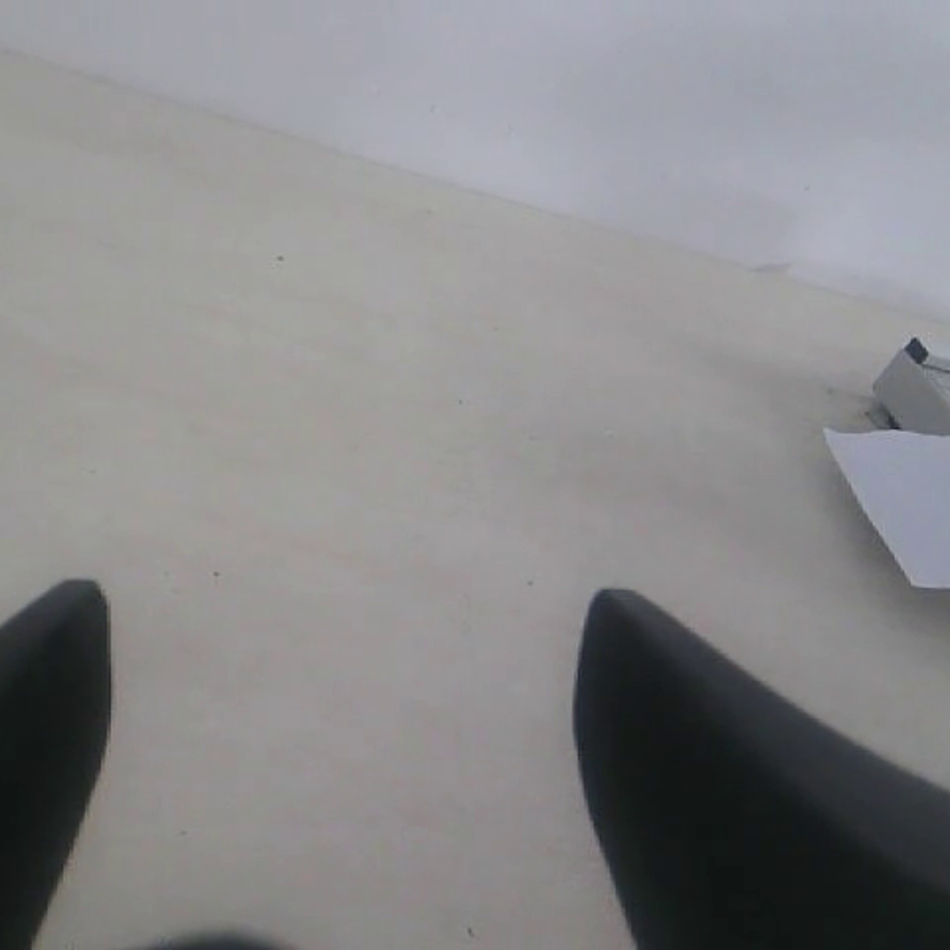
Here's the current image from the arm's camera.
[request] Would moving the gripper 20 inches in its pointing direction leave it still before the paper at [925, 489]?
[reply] nope
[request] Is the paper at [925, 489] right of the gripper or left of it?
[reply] I'd say right.
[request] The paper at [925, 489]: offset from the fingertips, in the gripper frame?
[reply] The gripper should go 11.3 inches right, 4.8 inches down and 12.7 inches forward.
